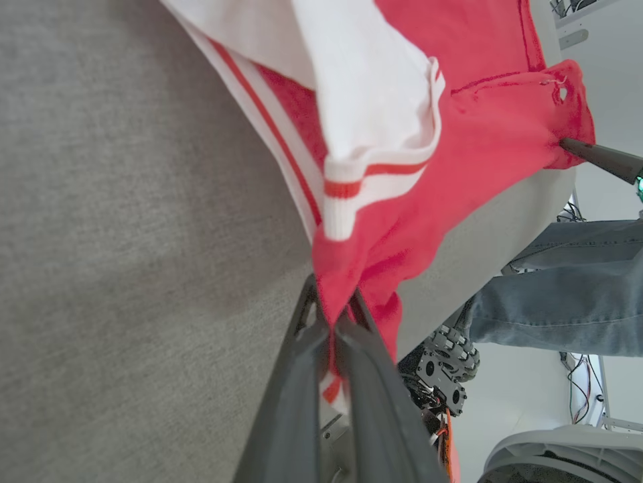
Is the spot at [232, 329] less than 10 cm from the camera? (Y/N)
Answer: N
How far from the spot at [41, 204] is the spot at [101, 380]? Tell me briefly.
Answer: Roughly 6.3 cm.
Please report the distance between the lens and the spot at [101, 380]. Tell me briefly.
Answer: 11.9 cm from the camera.
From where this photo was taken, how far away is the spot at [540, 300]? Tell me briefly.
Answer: The depth is 83.4 cm.
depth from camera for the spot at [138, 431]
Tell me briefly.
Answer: Estimated at 12.8 cm.
